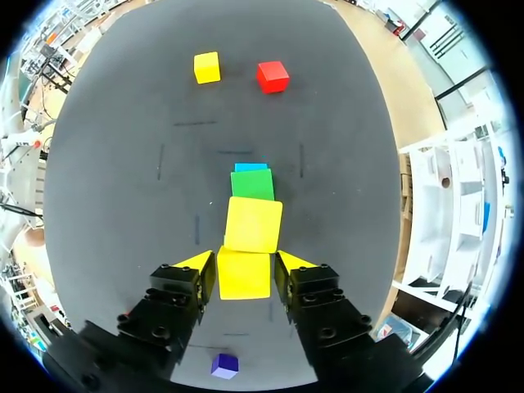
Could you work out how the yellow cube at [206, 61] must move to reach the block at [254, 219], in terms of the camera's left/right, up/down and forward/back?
Right by 5.6 centimeters, down by 17.4 centimeters, back by 6.9 centimeters
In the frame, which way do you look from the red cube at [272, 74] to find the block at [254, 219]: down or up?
Down
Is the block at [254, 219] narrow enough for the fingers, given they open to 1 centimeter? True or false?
False
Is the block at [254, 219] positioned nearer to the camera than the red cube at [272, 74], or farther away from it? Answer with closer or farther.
Closer
